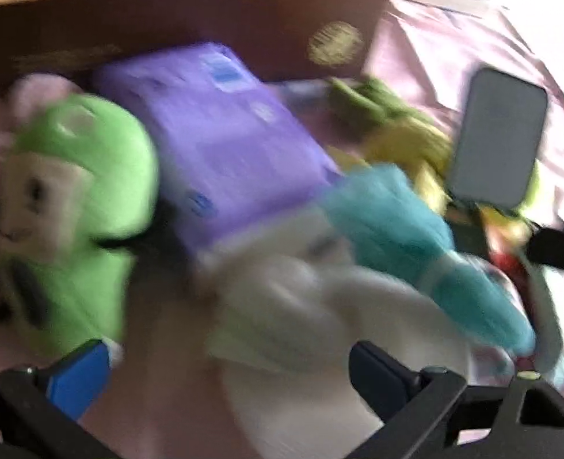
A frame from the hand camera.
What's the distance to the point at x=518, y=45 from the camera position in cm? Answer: 49.6 cm
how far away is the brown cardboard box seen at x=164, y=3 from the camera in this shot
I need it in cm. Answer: 23.5 cm
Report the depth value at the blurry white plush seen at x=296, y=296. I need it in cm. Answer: 18.5 cm
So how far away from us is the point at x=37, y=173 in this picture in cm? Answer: 15.2 cm
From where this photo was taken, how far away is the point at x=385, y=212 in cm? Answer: 19.9 cm
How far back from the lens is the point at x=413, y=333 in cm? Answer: 18.1 cm
